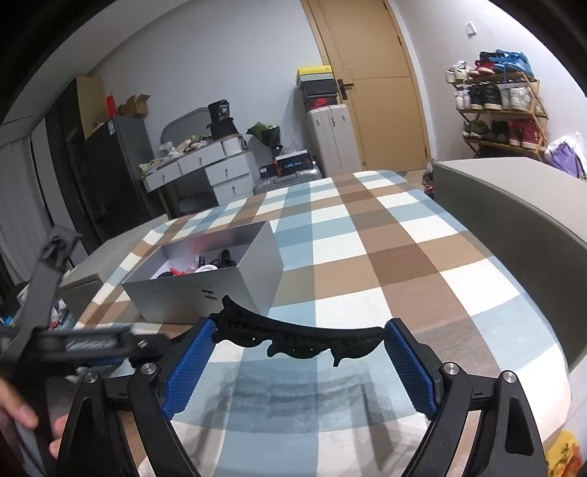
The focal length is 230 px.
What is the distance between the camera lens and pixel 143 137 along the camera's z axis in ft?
5.996

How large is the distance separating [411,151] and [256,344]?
2483 millimetres

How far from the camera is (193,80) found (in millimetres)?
1713

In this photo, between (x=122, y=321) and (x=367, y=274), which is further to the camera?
(x=122, y=321)

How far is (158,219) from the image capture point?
2.221ft

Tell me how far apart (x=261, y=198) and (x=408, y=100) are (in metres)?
2.127

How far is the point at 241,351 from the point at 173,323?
0.373ft

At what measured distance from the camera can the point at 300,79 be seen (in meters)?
1.443

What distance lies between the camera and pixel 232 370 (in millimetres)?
160

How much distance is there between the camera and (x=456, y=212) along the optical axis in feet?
1.086

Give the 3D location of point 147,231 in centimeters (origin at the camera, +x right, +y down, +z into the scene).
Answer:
(-44.5, -3.0, 60.3)

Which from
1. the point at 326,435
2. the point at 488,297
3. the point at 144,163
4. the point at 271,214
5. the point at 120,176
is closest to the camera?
the point at 326,435

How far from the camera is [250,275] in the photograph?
0.193 meters

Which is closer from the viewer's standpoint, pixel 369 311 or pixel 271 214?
pixel 369 311

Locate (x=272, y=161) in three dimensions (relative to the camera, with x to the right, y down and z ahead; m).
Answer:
(-0.199, -0.715, 2.043)

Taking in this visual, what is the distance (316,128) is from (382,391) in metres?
1.662

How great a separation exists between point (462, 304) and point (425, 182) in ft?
5.741

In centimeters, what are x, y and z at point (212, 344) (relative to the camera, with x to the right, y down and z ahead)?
(-4.2, 5.3, 10.3)

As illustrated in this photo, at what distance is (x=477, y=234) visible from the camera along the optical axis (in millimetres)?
271

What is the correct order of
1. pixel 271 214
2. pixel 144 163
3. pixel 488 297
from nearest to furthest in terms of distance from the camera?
1. pixel 488 297
2. pixel 271 214
3. pixel 144 163

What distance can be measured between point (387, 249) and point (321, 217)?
16.3cm

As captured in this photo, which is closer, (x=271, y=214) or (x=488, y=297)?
(x=488, y=297)

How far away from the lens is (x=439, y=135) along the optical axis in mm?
1820
